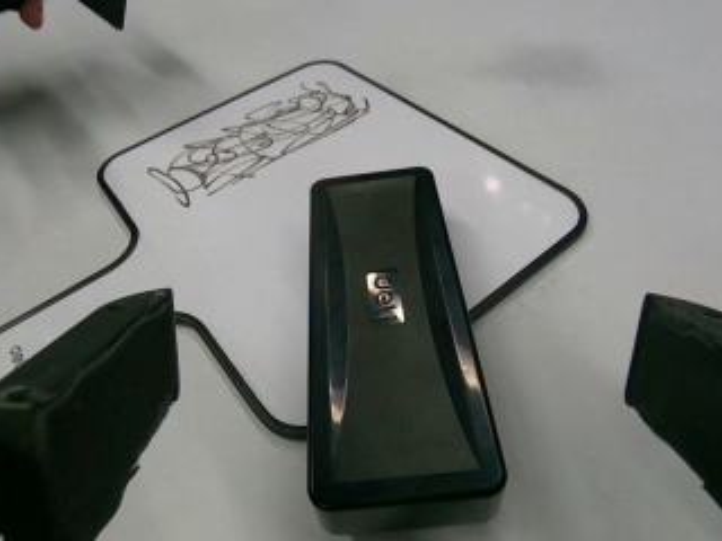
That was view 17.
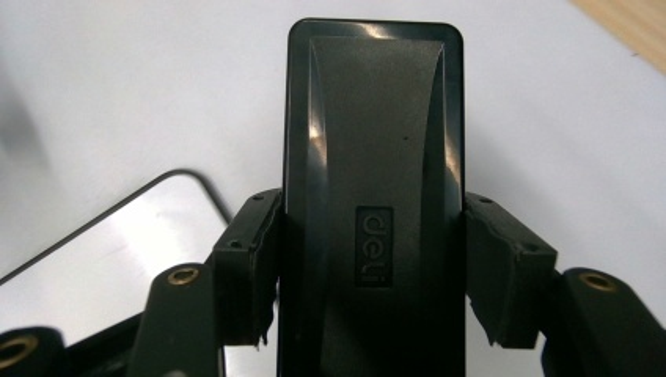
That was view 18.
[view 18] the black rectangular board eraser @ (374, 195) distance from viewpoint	3.1 in
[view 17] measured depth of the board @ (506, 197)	8.6 in
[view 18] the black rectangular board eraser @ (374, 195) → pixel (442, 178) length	0.6 in
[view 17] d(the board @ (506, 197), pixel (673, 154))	3.4 in
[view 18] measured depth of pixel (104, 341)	2.2 in
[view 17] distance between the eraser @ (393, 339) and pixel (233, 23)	13.2 in
